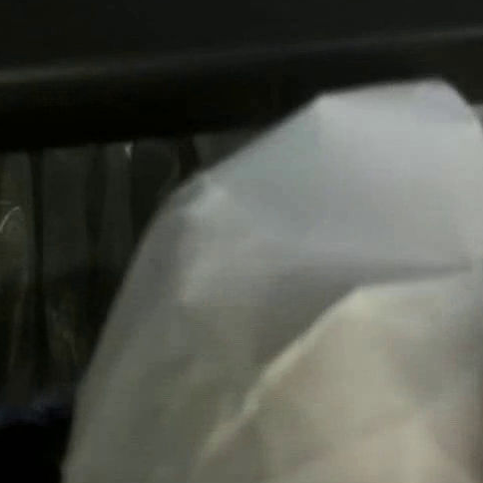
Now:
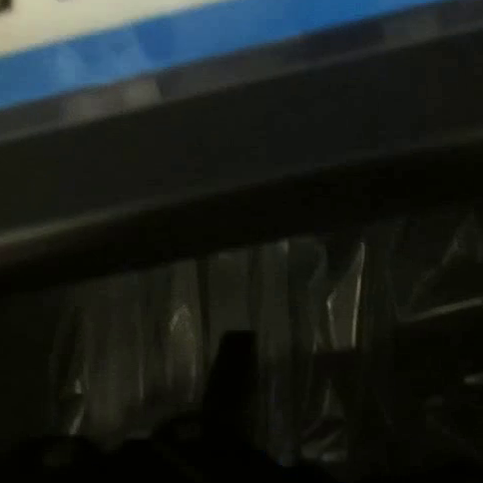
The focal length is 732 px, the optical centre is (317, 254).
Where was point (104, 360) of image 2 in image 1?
out of view
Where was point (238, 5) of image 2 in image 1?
out of view
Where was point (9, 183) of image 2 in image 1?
[100, 6]
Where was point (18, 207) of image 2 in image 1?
[117, 37]
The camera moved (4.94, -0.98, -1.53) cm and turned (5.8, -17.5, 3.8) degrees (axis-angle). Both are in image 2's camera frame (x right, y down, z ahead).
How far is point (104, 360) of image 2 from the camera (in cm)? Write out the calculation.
Same point in image 1: out of view, so can't triangulate
Depth by eye ~ 42.5 cm
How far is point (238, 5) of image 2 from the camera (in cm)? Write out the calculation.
Same point in image 1: out of view, so can't triangulate
Depth by eye ~ 12.1 cm
